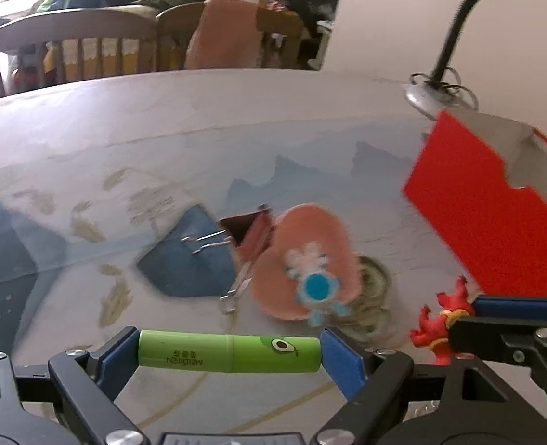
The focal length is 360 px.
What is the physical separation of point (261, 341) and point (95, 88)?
425 mm

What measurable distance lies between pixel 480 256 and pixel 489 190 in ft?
0.202

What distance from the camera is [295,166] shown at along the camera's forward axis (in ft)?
1.204

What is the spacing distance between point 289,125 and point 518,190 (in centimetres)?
27.6

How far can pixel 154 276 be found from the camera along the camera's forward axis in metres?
0.232

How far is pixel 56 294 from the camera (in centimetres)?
20.1

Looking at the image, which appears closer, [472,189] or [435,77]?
[472,189]

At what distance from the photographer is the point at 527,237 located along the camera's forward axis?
9.78 inches

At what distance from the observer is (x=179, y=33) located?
85.9 centimetres

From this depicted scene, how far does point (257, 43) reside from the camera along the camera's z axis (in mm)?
973

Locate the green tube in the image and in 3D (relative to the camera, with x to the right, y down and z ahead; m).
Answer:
[229, 351], at (-0.017, 0.051, 0.135)

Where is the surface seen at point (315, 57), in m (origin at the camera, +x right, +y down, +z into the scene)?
(0.430, -1.577, 3.199)

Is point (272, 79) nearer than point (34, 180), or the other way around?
point (34, 180)

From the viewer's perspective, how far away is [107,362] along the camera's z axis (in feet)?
0.328

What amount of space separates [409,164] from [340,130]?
99 mm

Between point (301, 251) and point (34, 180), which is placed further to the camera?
point (34, 180)

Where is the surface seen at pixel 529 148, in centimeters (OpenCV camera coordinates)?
(39.9, -12.0, 44.6)

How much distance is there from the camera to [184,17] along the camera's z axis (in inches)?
32.38
